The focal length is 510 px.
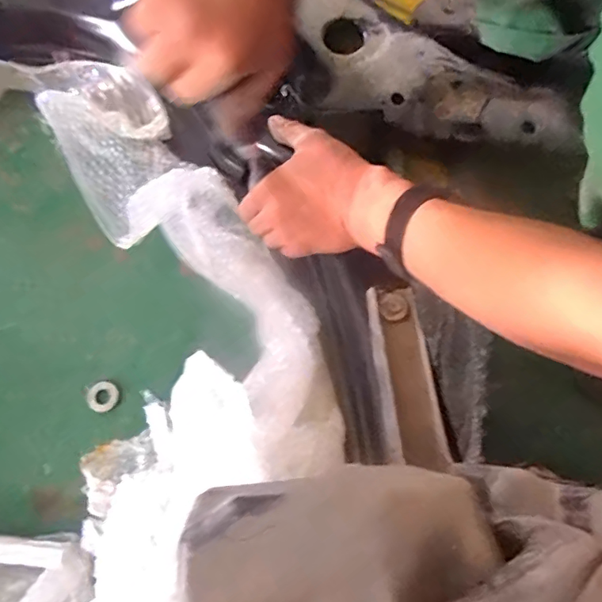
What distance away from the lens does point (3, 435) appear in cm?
48.4

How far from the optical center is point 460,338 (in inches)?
19.39

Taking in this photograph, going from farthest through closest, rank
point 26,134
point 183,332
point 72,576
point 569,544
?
point 26,134
point 183,332
point 72,576
point 569,544

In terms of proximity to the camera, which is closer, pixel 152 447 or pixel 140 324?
pixel 152 447

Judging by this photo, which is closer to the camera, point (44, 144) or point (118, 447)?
point (118, 447)

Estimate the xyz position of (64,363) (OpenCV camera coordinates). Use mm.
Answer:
(-233, 62, 504)

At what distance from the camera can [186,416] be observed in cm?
41.2

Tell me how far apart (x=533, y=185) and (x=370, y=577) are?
454mm

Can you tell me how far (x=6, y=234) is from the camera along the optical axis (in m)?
0.55

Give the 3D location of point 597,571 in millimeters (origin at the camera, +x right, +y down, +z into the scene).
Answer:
(108, 99, 187)

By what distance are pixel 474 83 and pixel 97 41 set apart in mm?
406

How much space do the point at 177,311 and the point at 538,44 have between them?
0.45 m

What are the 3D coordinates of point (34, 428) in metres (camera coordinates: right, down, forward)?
(-0.253, 0.122, 0.487)

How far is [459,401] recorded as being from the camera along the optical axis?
0.47 metres

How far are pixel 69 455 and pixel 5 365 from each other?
11.0cm

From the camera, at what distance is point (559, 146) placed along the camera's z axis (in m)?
0.52

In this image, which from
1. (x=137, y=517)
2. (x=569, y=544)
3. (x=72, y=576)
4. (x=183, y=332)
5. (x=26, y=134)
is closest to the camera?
(x=569, y=544)

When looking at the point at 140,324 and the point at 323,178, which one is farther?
the point at 140,324

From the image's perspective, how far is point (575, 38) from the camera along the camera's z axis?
498 mm

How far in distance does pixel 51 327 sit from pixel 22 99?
0.28 meters

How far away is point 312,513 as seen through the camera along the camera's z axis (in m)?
0.19

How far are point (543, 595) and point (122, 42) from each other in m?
0.61

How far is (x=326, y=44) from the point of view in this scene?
1.795 ft
